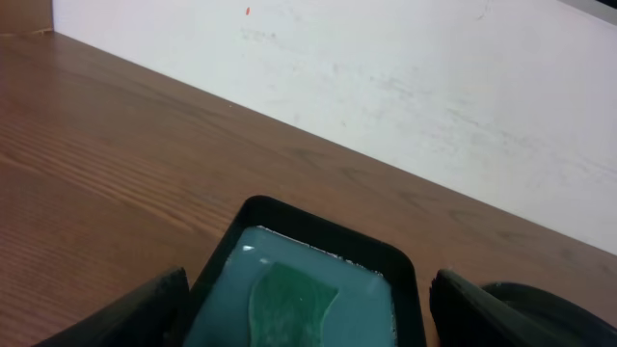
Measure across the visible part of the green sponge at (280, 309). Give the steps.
True span ~ 6.6 cm
Edge pixels: (249, 300), (322, 321)
Span in pixels = sqrt((322 - 249)**2 + (321 - 300)**2) = 76 px
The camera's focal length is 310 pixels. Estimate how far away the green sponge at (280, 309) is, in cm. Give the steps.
Distance from the camera = focal length * true span / span in pixels = 310 * 6.6 / 76 = 26.9 cm
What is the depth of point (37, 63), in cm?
45.5
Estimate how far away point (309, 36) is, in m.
0.520
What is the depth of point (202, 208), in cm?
34.1
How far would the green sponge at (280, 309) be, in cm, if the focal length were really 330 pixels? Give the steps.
Distance from the camera = focal length * true span / span in pixels = 330 * 6.6 / 76 = 28.7 cm
